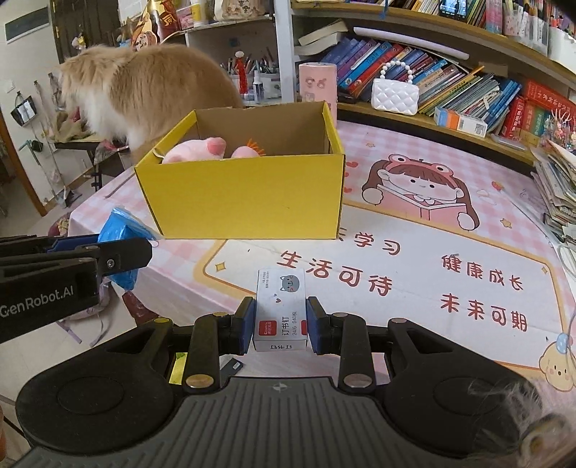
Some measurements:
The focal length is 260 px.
(1) Measure how far the spot at 358,311 and the red label at 268,328 are from each other. In mm, please.
Solution: 160 mm
(2) the depth at the spot at 198,176? In mm, please.
Solution: 280 mm
(3) Range to the spot at 145,232? In mm, please.
Solution: 158 mm
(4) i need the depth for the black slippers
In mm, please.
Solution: not in the image
